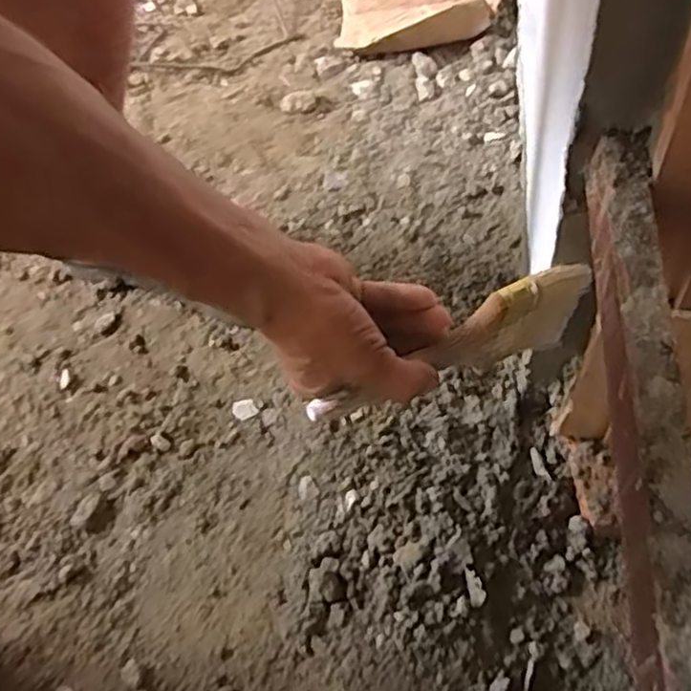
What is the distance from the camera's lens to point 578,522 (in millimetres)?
575

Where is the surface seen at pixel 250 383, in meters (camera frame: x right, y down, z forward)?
(-0.082, 0.033, 0.660)

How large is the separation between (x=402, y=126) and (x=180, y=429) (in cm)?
42.9

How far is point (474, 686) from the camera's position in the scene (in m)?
0.513

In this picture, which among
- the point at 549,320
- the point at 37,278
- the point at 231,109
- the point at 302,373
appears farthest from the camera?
the point at 231,109

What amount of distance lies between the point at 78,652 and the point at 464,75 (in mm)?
717

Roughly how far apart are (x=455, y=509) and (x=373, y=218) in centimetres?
32.9

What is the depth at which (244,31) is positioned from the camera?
981 millimetres

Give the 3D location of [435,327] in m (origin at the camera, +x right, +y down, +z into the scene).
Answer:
(0.063, -0.013, 0.468)

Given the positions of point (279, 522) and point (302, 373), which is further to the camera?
point (279, 522)

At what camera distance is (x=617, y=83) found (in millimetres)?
330

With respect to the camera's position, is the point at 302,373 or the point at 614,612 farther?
the point at 614,612

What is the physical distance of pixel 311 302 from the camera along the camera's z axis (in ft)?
1.334

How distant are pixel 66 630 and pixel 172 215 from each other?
374mm

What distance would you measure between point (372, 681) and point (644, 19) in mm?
465

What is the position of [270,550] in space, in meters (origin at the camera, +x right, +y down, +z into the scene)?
(-0.055, 0.162, 0.584)

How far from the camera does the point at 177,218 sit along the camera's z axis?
352mm

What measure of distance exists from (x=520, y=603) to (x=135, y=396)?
0.380 m

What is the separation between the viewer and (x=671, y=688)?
0.232 metres

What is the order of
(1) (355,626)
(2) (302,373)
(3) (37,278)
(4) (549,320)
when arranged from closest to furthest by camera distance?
1. (2) (302,373)
2. (4) (549,320)
3. (1) (355,626)
4. (3) (37,278)

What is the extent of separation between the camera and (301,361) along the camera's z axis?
0.420m

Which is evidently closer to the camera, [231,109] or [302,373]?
[302,373]

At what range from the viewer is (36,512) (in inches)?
24.62
